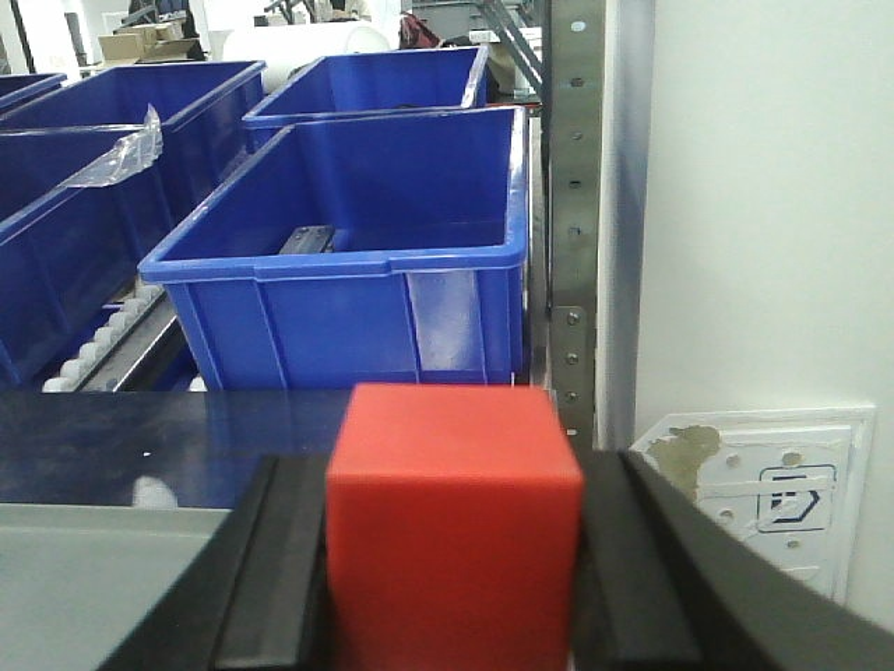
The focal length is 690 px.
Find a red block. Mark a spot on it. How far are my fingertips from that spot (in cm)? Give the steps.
Where the fingertips would meet: at (448, 485), depth ~ 12.0 cm
Red block: at (454, 481), depth ~ 8.2 cm
Ahead = object depth - fingertip depth = 8.2 - 12.0 = -3.8 cm
Right of the fingertips ~ 0.1 cm
Down from the fingertips ~ -1.0 cm
Straight-line distance = sqrt(ahead**2 + right**2 + down**2) = sqrt((-3.8)**2 + 0.1**2 + (-1.0)**2) = 3.9 cm
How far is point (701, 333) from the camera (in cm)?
80.8
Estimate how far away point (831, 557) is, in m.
0.88
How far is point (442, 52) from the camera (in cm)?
135.4
